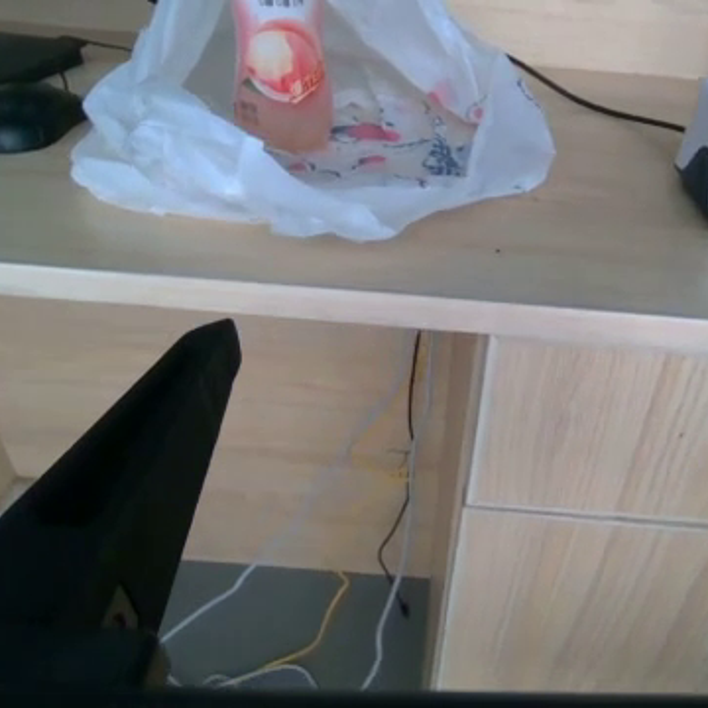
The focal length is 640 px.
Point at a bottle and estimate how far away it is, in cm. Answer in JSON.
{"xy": [282, 71], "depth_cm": 41.4}
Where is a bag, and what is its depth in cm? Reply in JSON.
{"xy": [439, 146], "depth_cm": 42.8}
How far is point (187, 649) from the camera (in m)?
1.087
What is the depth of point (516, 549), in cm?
42.7
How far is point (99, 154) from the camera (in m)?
0.380
